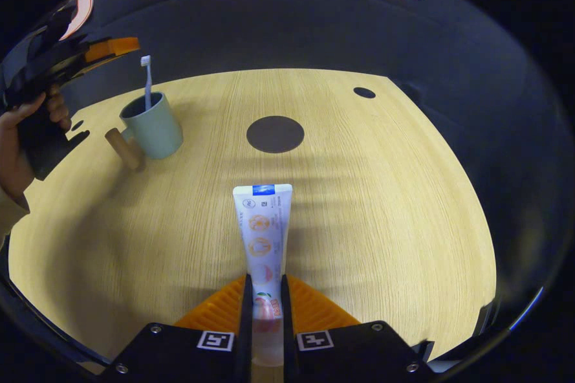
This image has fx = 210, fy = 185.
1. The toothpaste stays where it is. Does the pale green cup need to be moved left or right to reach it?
Right.
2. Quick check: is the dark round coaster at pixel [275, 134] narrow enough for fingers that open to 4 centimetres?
No.
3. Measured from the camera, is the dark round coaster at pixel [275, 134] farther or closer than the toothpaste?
Farther.
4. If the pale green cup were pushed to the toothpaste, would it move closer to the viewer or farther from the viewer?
Closer.
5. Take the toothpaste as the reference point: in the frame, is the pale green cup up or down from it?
Up.
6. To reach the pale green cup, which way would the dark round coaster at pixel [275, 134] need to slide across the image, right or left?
Left.
